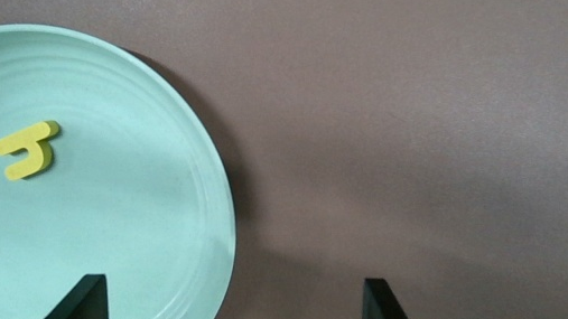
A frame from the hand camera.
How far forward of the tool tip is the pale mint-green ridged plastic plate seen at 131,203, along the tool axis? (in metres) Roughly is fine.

Approx. 0.07 metres

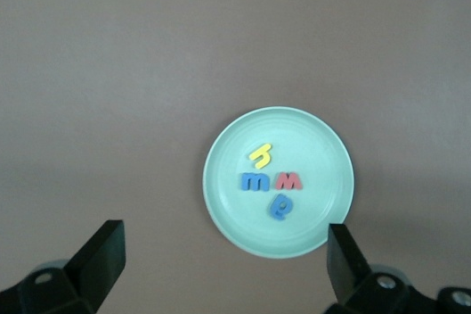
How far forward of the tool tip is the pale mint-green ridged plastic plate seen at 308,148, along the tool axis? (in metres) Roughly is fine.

Approx. 0.32 metres

